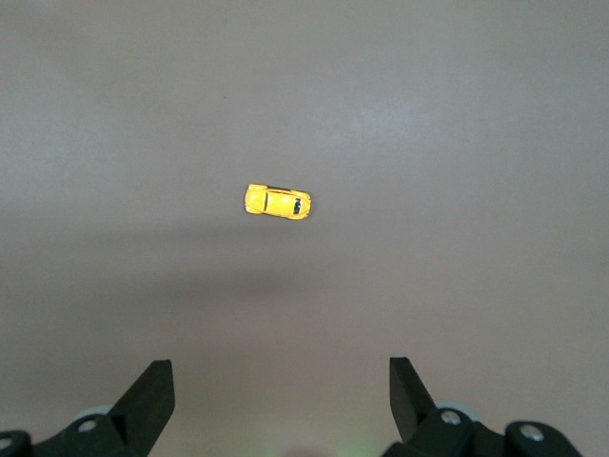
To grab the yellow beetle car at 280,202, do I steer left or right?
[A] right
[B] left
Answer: B
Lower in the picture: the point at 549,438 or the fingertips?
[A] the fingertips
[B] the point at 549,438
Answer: B
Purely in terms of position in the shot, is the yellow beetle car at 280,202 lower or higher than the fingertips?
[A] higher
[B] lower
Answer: A
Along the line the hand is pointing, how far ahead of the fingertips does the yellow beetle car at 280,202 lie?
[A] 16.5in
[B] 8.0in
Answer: A
